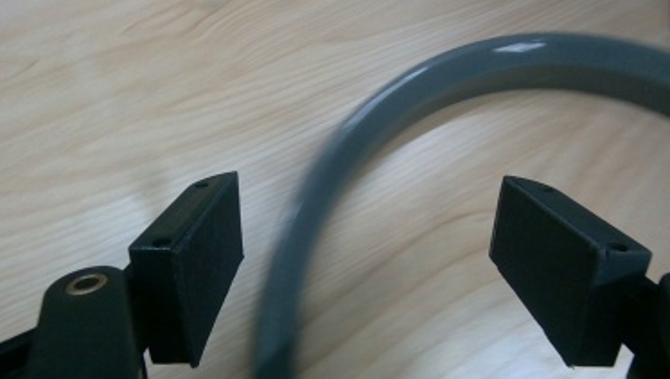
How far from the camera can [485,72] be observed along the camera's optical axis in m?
0.166

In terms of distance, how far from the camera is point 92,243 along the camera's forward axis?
0.137 meters

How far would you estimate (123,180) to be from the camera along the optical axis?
0.482 ft

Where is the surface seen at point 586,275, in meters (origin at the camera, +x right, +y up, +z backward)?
(0.045, -0.016, -0.070)

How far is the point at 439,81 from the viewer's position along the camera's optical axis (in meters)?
0.165

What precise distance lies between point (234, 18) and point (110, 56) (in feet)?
0.188

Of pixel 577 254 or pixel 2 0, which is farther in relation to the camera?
pixel 2 0

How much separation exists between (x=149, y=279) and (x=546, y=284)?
0.078 metres

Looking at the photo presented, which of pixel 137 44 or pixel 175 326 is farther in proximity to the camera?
pixel 137 44

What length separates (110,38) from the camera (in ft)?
0.566

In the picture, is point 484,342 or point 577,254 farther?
point 484,342

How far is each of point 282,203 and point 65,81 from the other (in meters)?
0.107

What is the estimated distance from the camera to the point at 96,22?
0.576 feet

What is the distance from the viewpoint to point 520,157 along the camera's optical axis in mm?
166

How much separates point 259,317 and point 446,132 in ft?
0.348

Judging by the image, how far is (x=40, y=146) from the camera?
0.490 ft

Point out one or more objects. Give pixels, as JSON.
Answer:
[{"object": "ring", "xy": [455, 72]}]

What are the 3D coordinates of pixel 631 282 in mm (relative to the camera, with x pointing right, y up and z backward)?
(52, -16, -68)
